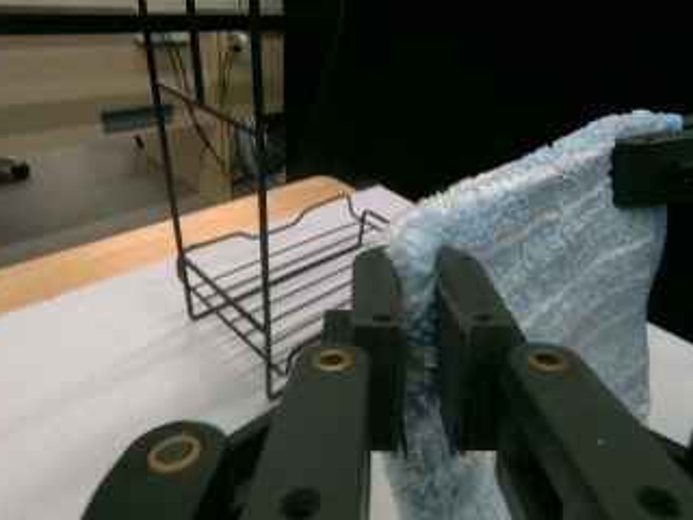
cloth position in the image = (544, 269)
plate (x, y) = Not in frame
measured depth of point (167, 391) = 32.8 centimetres
